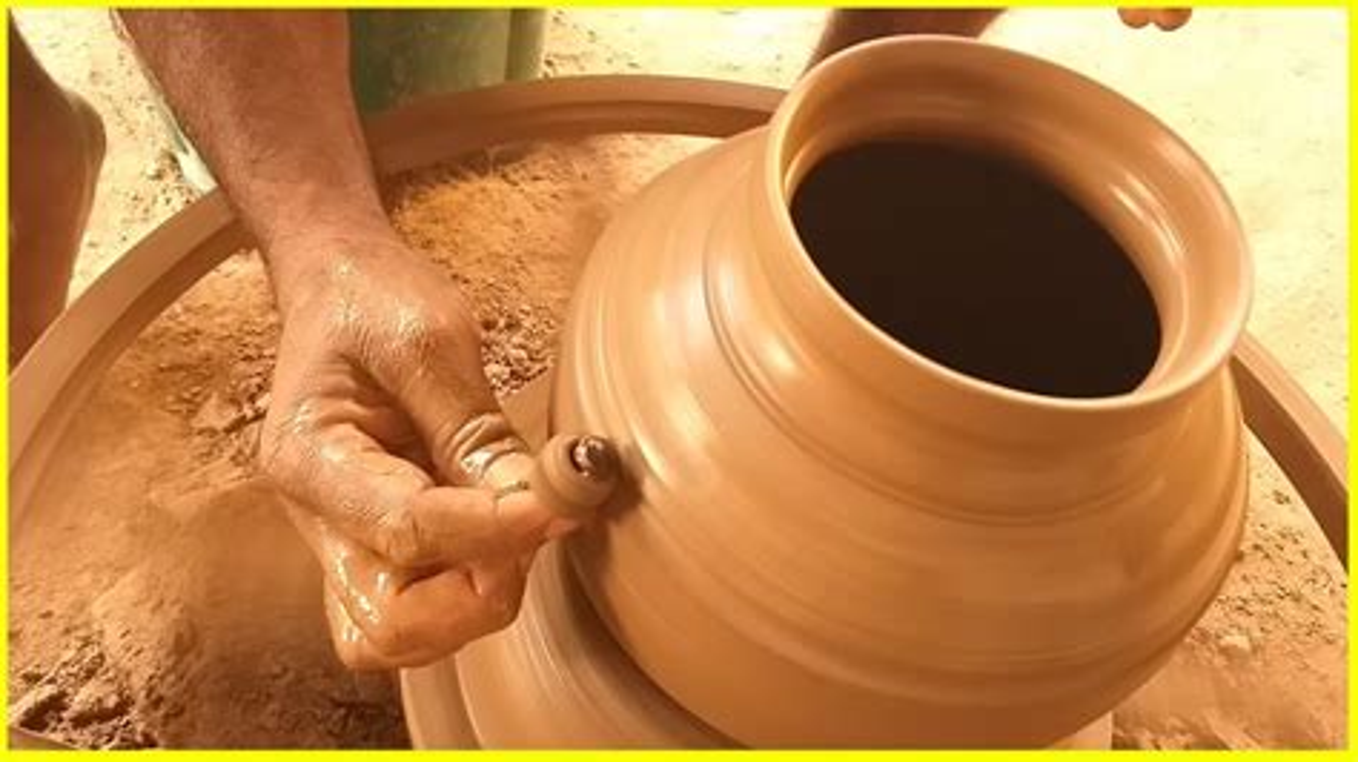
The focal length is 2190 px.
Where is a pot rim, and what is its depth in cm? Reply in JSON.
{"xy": [1075, 87], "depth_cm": 88.9}
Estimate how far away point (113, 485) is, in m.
1.324
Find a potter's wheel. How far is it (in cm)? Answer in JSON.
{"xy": [456, 136], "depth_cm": 122.2}
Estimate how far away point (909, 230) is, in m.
0.984
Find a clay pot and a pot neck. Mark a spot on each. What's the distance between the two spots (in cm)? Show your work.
Clay pot: at (889, 451), depth ≈ 83.7 cm
Pot neck: at (1047, 141), depth ≈ 90.7 cm
Difference in the image plane ≈ 14.5 cm
Depth difference = 90.7 − 83.7 = 7.0 cm
Total distance = √(difference in the image plane² + depth difference²) = √(14.5² + 7.0²) = 16.1 cm
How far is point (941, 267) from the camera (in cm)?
100.8
